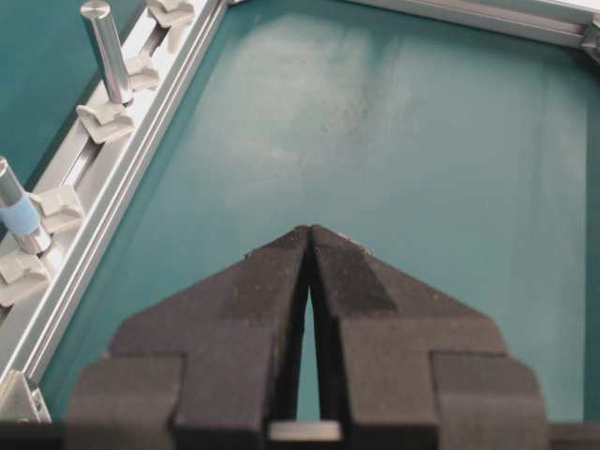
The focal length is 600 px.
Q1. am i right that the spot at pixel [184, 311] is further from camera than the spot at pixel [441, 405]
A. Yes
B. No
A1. A. Yes

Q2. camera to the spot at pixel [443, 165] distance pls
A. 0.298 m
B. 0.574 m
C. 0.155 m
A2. A. 0.298 m

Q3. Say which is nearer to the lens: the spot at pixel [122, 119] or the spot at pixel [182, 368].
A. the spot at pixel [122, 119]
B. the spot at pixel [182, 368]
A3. B. the spot at pixel [182, 368]

